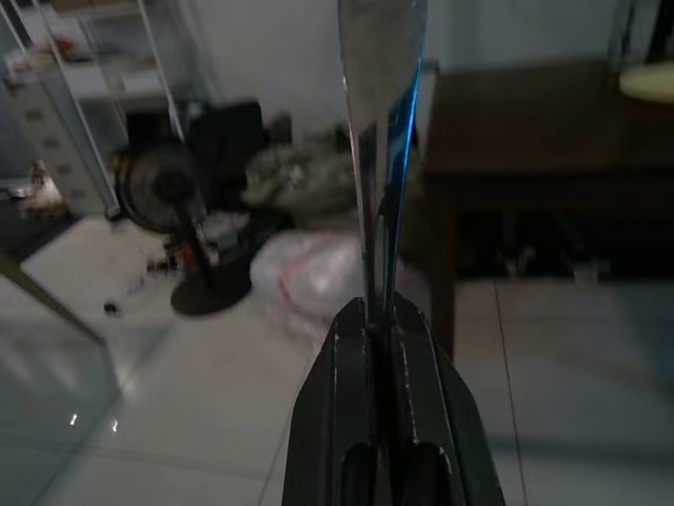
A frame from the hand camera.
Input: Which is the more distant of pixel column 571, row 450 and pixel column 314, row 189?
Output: pixel column 314, row 189
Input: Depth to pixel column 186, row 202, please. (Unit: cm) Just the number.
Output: 126.7
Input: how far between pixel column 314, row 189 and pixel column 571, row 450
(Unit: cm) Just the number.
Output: 82.4
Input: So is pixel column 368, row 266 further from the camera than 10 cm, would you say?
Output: nope
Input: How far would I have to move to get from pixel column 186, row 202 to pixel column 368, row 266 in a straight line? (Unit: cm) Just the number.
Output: 128.4
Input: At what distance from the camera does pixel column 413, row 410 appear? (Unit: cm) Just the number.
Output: 6.9
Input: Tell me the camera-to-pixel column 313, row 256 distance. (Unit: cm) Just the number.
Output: 111.9
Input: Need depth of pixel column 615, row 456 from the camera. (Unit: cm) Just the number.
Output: 84.5
